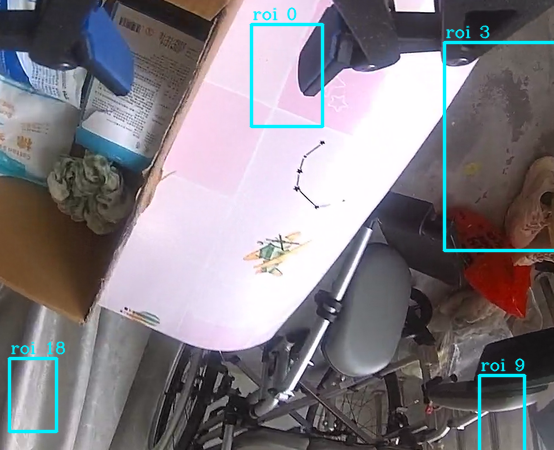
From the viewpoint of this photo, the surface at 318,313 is 64 cm away.
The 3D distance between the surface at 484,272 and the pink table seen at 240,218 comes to 70 cm.
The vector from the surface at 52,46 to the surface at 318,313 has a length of 61 cm.
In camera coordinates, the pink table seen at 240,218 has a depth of 37 cm.
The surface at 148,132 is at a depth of 29 cm.
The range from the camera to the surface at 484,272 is 84 cm.
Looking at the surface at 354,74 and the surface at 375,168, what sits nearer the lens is the surface at 354,74.
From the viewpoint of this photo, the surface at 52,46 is 7 cm away.
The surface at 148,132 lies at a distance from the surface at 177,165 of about 5 cm.
